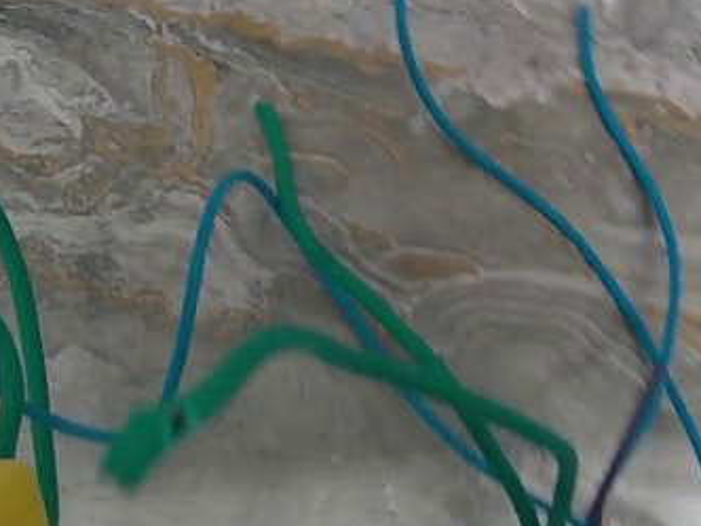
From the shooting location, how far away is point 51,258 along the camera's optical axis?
150mm

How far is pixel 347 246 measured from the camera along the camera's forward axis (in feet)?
0.49

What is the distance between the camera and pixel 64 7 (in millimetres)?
151

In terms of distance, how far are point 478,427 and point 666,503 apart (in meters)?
0.04

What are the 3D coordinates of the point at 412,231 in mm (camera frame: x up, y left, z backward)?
(6, -11, -150)

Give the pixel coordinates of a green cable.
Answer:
(357, 362)

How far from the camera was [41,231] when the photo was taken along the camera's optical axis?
15.0cm

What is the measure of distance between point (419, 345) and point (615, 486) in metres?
0.04

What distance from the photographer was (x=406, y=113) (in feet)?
0.49

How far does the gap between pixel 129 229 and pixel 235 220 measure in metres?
0.02

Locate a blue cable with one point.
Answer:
[672,282]

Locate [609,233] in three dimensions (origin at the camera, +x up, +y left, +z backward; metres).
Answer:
(0.005, -0.047, -0.149)

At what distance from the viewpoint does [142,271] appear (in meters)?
0.15

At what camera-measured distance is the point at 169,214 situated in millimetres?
150

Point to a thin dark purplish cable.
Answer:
(621, 461)

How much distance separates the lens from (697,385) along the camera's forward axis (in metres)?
0.15

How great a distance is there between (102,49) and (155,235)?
35 millimetres
